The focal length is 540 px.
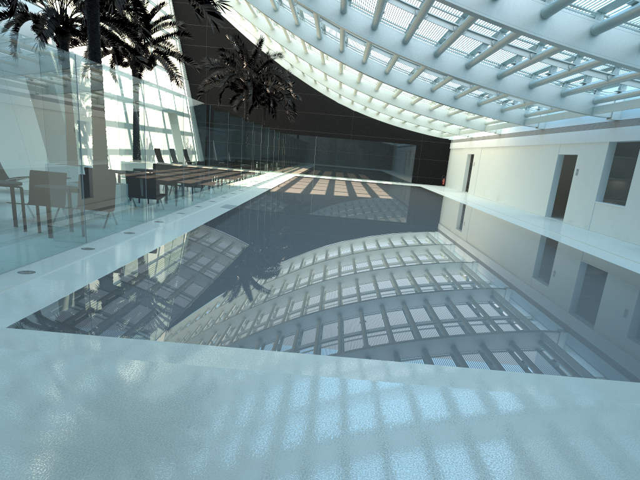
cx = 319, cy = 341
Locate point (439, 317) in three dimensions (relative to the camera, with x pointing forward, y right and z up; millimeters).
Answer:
(6282, 1380, 279)

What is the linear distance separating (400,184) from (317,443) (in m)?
36.8

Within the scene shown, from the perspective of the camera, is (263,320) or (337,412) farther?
(263,320)

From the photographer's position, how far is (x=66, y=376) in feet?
12.6

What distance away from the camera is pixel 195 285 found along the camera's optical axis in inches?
266

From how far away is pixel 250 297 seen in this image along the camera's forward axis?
6415 millimetres

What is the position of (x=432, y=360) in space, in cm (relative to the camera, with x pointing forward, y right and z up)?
(490, 101, -17)

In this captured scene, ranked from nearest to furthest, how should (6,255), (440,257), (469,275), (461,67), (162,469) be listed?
(162,469), (6,255), (469,275), (440,257), (461,67)

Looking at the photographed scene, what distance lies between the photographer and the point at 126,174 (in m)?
9.87

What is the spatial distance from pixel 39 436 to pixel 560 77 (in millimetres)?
14656

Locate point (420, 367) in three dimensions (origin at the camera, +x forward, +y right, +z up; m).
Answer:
(4.68, 0.87, -0.23)

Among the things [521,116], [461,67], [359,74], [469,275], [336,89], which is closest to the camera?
[469,275]

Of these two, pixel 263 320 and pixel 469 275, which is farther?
pixel 469 275

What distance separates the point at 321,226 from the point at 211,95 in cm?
3066

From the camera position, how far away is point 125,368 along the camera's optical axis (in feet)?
13.3

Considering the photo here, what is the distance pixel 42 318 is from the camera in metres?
5.12

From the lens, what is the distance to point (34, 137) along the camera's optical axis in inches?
267

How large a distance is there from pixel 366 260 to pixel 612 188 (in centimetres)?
1319

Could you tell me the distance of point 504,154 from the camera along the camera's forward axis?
87.6 ft

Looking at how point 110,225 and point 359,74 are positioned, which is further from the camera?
point 359,74

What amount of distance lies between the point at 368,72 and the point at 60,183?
55.1 ft

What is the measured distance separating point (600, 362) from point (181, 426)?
4.04 meters

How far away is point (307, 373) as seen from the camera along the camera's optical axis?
4.31m
